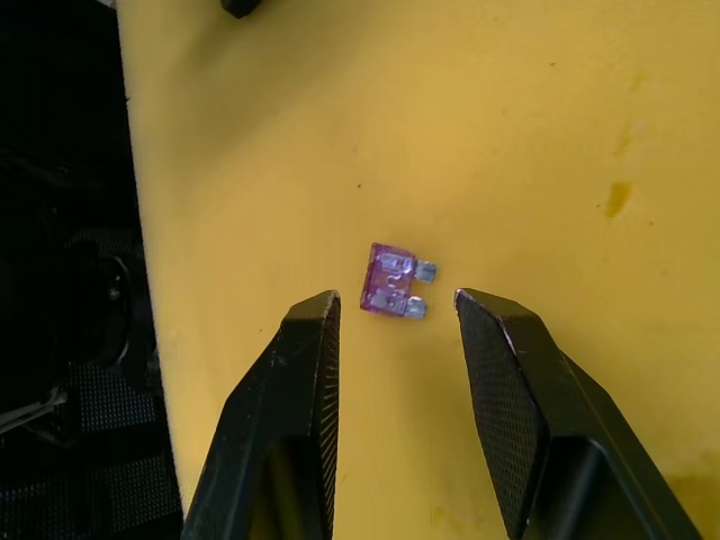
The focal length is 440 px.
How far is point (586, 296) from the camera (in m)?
0.094
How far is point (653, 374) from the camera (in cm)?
8.5
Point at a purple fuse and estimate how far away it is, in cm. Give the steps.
Pixel: (390, 282)
Opposite edges: (393, 315), (405, 251)
Apparent span = sqrt((405 - 393)^2 + (315 - 251)^2) = 65 px
True span: about 1.7 cm
Depth = focal length * true span / apparent span = 440 * 1.7 / 65 = 11.5 cm
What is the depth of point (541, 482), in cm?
6.2
